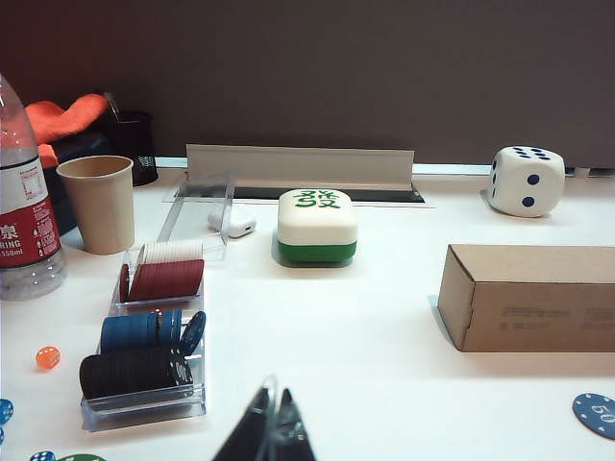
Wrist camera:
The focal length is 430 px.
- the paper cup at <98, 201> / pixel <29, 267> distance: 0.092 metres
